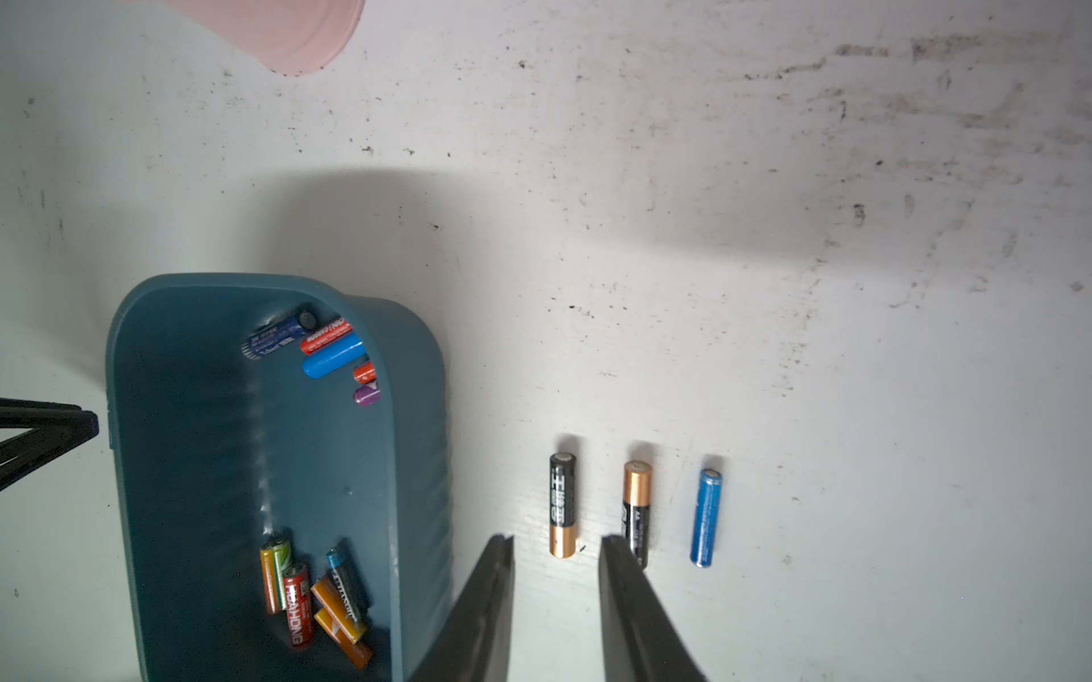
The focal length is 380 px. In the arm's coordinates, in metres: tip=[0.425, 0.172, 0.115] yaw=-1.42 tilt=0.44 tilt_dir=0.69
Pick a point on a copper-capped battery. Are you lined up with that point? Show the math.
Copper-capped battery: pixel (638, 470)
Going straight down, the gripper lands at: (597, 425)
Gap right in the picture ≈ 0.022 m
Gap up in the picture ≈ -0.015 m
Picture right, in the arm's axes = (cos(yaw), sin(yaw)) = (cos(-1.42), sin(-1.42)) = (0.150, -0.989)
Picture up, in the arm's axes = (-sin(yaw), cos(yaw)) = (0.989, 0.150)
Move = gap right × picture right + gap up × picture up = 0.022 × (0.150, -0.989) + (-0.015) × (0.989, 0.150) = (-0.012, -0.024) m
Target = tip + move = (0.425, 0.172) + (-0.012, -0.024) = (0.413, 0.148) m
Distance to move = √((-0.012)² + (-0.024)²) = 0.027 m
Lined up (within 0.02 m)? 0.027 ≥ 0.02, so no
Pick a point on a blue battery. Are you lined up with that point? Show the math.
Blue battery: pixel (711, 479)
Going straight down, the gripper lands at: (597, 425)
Gap right in the picture ≈ 0.054 m
Gap up in the picture ≈ -0.017 m
Picture right, in the arm's axes = (cos(yaw), sin(yaw)) = (cos(-1.42), sin(-1.42)) = (0.150, -0.989)
Picture up, in the arm's axes = (-sin(yaw), cos(yaw)) = (0.989, 0.150)
Move = gap right × picture right + gap up × picture up = 0.054 × (0.150, -0.989) + (-0.017) × (0.989, 0.150) = (-0.009, -0.056) m
Target = tip + move = (0.425, 0.172) + (-0.009, -0.056) = (0.416, 0.116) m
Distance to move = √((-0.009)² + (-0.056)²) = 0.057 m
Lined up (within 0.02 m)? 0.057 ≥ 0.02, so no
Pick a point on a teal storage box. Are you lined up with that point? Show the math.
Teal storage box: pixel (252, 450)
Going straight down, the gripper lands at: (597, 425)
Gap right in the picture ≈ -0.222 m
Gap up in the picture ≈ -0.031 m
Picture right, in the arm's axes = (cos(yaw), sin(yaw)) = (cos(-1.42), sin(-1.42)) = (0.150, -0.989)
Picture up, in the arm's axes = (-sin(yaw), cos(yaw)) = (0.989, 0.150)
Move = gap right × picture right + gap up × picture up = -0.222 × (0.150, -0.989) + (-0.031) × (0.989, 0.150) = (-0.064, 0.215) m
Target = tip + move = (0.425, 0.172) + (-0.064, 0.215) = (0.361, 0.387) m
Distance to move = √((-0.064)² + 0.215²) = 0.224 m
Lined up (within 0.02 m)? 0.224 ≥ 0.02, so no
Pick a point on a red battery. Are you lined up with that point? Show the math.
Red battery: pixel (297, 586)
Going straight down, the gripper lands at: (597, 425)
Gap right in the picture ≈ -0.188 m
Gap up in the picture ≈ -0.110 m
Picture right, in the arm's axes = (cos(yaw), sin(yaw)) = (cos(-1.42), sin(-1.42)) = (0.150, -0.989)
Picture up, in the arm's axes = (-sin(yaw), cos(yaw)) = (0.989, 0.150)
Move = gap right × picture right + gap up × picture up = -0.188 × (0.150, -0.989) + (-0.110) × (0.989, 0.150) = (-0.137, 0.169) m
Target = tip + move = (0.425, 0.172) + (-0.137, 0.169) = (0.288, 0.341) m
Distance to move = √((-0.137)² + 0.169²) = 0.218 m
Lined up (within 0.02 m)? 0.218 ≥ 0.02, so no
